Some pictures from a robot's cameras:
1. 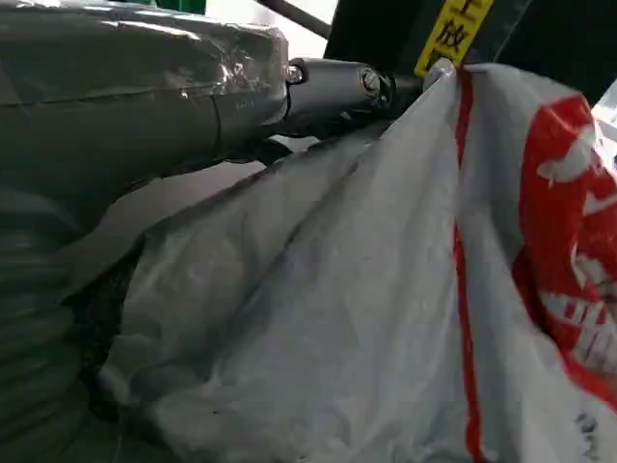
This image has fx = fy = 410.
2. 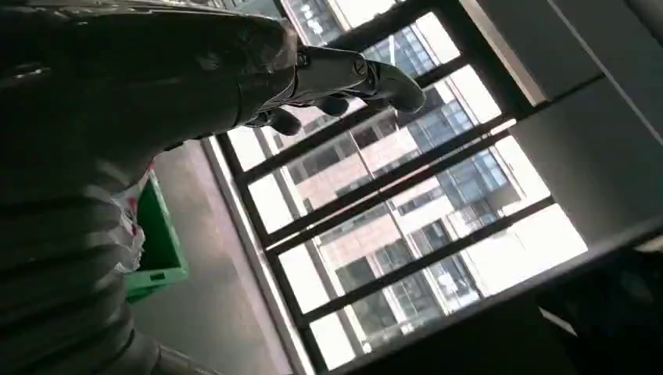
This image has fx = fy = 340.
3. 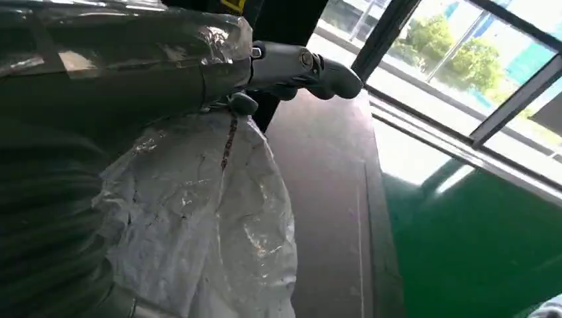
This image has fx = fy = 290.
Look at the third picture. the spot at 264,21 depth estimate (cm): 26
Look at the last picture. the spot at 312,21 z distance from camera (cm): 25
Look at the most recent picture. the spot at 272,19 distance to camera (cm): 26
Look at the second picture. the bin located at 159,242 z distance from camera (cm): 43
